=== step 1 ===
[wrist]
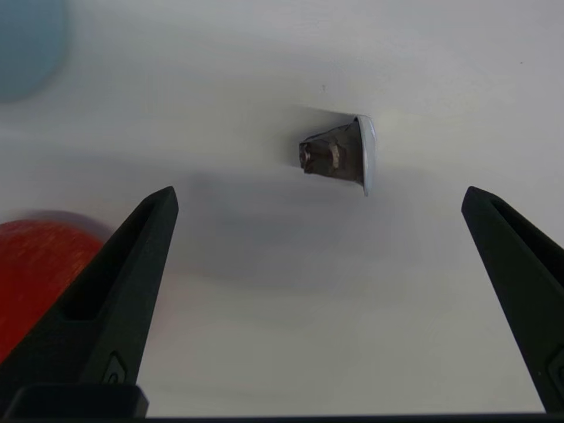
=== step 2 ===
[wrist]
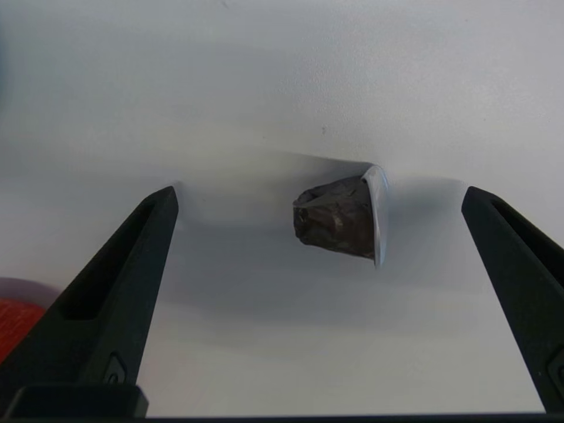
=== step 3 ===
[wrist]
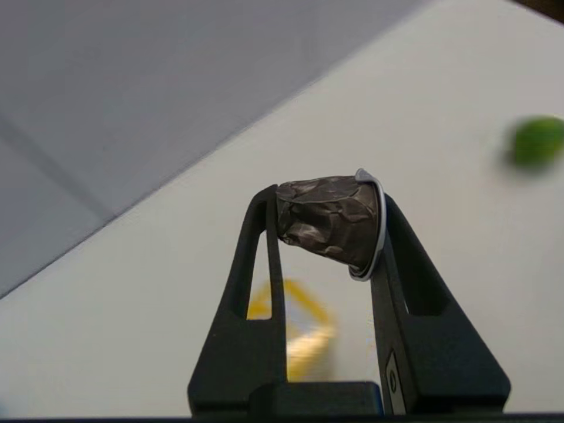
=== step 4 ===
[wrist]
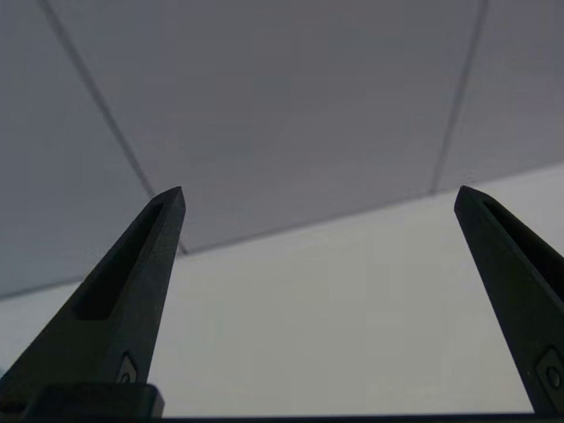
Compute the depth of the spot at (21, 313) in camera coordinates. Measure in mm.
573

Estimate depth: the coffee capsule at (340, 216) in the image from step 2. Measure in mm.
111

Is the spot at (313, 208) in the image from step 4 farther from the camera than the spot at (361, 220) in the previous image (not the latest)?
yep

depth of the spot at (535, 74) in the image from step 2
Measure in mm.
124

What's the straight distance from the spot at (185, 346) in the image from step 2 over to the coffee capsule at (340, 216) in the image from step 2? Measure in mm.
92

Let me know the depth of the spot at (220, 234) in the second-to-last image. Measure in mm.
556

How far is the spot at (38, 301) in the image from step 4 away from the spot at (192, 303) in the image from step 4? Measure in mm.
245

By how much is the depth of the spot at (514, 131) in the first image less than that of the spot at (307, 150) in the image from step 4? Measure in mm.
333

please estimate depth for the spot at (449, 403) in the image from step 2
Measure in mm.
170

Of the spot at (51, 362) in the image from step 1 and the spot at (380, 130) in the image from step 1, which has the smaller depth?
spot at (51, 362) in the image from step 1

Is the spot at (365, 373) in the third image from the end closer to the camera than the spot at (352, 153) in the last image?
yep

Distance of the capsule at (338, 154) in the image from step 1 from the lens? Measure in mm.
144

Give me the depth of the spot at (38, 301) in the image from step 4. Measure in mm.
584

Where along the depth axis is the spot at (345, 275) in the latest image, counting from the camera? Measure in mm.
544

